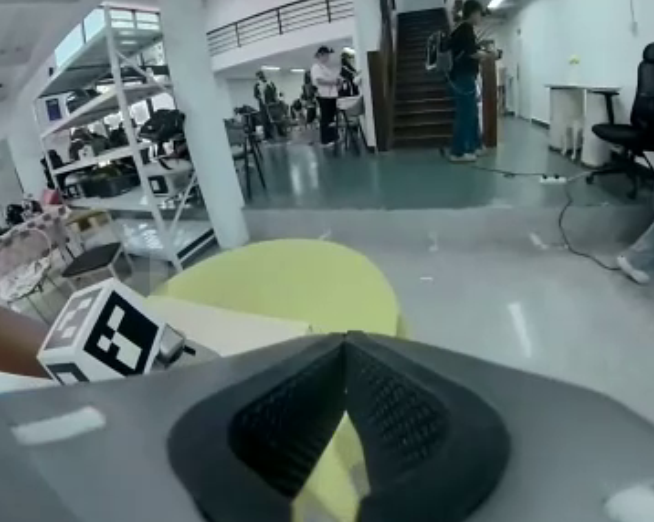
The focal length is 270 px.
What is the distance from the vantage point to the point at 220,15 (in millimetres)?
5509

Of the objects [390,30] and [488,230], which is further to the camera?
[390,30]

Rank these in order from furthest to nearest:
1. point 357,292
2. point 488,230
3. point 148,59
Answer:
point 148,59, point 488,230, point 357,292

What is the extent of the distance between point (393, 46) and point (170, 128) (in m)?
4.342

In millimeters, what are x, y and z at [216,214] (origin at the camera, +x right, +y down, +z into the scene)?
(-920, -361, 2212)

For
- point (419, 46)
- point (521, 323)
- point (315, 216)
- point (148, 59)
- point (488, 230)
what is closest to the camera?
point (521, 323)

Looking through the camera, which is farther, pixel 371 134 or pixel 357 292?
pixel 371 134

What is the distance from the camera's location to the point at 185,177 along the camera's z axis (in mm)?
2015

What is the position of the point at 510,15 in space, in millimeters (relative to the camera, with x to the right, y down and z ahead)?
(3448, -4429, 3202)

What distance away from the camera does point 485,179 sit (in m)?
2.018

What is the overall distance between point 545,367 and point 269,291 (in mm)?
1181

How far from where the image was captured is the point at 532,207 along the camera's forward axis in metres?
1.530

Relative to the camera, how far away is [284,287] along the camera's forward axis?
25.42 inches

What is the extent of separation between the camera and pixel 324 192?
239.1cm

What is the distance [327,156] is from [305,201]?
5.068ft

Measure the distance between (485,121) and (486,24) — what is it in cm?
294.8

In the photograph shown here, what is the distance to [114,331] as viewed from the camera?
0.179m

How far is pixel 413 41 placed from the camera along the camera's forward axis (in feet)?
13.790

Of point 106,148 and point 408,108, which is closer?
point 106,148

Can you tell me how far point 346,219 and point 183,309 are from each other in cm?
161.9

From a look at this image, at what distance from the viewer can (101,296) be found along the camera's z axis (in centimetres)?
17.6

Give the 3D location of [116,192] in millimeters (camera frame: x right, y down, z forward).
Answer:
(-1913, -524, 2142)

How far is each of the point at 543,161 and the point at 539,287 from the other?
163.1 cm
